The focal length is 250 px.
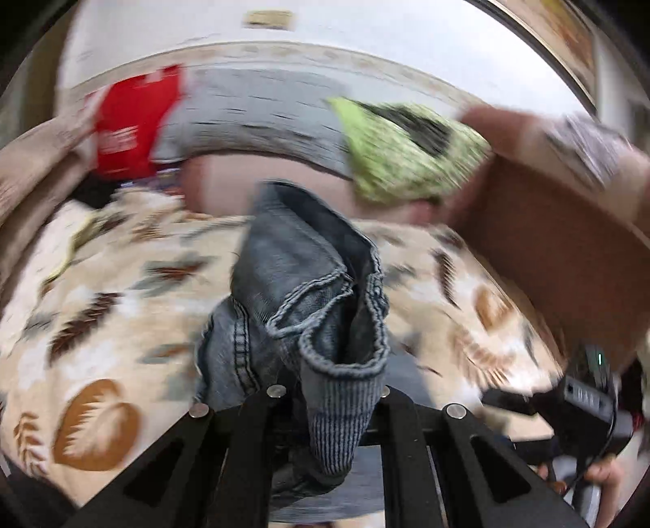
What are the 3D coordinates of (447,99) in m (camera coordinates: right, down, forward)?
(0.508, -0.741, 0.736)

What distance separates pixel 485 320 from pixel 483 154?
0.572 metres

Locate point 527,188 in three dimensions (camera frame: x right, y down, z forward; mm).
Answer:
(605, -270, 519)

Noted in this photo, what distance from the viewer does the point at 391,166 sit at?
1.889 feet

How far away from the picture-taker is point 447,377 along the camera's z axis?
0.280 m

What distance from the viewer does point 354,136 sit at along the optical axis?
0.582 meters

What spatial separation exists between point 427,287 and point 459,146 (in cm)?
48.1

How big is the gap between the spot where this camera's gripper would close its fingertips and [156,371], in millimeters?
227

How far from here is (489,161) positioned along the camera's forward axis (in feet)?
2.070

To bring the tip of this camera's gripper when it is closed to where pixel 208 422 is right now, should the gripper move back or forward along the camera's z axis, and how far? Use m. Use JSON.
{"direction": "back", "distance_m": 0.070}

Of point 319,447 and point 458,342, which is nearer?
point 319,447

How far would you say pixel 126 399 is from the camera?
182 millimetres

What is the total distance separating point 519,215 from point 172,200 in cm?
100.5

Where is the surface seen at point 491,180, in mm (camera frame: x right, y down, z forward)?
(575, -338, 667)

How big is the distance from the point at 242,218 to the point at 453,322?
533mm

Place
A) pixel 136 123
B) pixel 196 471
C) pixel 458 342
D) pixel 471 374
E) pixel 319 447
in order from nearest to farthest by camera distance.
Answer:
pixel 196 471 < pixel 319 447 < pixel 471 374 < pixel 458 342 < pixel 136 123

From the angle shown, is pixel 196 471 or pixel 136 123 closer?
pixel 196 471

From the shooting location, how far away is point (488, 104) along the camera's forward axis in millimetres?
744

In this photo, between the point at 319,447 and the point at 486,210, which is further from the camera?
the point at 486,210

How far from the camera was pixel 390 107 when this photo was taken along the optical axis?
65.7 cm

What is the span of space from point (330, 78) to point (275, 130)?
0.343 meters

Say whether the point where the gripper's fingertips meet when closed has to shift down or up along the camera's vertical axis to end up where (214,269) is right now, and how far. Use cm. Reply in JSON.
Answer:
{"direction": "up", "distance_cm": 5.2}

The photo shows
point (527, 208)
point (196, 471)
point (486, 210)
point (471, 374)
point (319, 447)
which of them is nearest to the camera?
point (196, 471)

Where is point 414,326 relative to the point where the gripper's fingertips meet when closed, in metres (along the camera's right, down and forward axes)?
(0.138, 0.037, 0.227)

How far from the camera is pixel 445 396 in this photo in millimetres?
255

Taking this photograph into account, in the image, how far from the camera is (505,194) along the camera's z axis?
609mm

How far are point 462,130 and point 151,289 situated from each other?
882 mm
